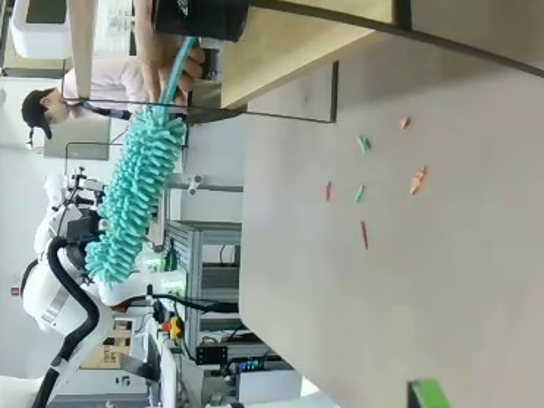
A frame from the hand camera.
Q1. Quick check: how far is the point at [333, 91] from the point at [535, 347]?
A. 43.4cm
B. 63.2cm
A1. B

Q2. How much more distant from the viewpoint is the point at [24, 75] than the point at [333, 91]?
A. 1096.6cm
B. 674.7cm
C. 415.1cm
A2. C

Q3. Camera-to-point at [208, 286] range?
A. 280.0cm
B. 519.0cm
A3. A

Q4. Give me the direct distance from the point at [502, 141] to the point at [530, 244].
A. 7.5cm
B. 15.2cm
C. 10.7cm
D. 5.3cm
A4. C

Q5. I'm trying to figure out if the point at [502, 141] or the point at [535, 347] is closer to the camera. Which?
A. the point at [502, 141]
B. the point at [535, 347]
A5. B

